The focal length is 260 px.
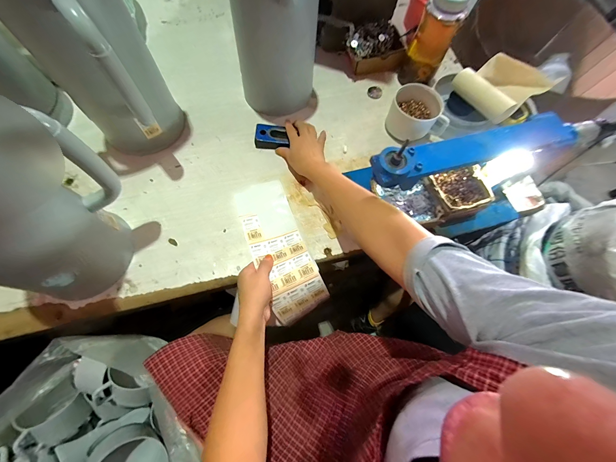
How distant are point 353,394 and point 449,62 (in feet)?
2.920

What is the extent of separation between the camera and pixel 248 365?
36.6 centimetres

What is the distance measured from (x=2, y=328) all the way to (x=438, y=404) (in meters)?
0.693

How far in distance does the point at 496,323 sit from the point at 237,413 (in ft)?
1.021

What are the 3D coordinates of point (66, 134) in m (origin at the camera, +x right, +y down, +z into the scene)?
(-0.288, -0.115, 0.314)

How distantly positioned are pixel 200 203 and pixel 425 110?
22.08 inches

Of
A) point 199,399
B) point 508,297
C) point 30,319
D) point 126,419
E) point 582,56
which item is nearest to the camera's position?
point 508,297

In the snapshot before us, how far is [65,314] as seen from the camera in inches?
18.66

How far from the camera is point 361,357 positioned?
527mm

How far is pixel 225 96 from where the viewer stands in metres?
0.669

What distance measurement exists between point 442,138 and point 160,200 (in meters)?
0.662

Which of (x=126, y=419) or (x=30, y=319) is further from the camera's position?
(x=126, y=419)

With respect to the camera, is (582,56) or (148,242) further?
(582,56)

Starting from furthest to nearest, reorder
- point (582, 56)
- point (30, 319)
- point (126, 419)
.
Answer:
point (582, 56)
point (126, 419)
point (30, 319)

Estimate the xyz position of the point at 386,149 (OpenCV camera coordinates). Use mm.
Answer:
(116, -120, 388)

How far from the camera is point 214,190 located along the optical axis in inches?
22.15

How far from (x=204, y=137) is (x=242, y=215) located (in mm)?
235

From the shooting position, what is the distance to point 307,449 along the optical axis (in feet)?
1.378

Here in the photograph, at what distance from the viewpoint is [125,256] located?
500 millimetres

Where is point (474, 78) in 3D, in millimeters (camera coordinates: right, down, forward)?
(379, -347, 599)

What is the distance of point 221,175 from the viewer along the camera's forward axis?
57.5 centimetres

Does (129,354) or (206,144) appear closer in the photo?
(129,354)

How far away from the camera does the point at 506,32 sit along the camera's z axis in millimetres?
1255
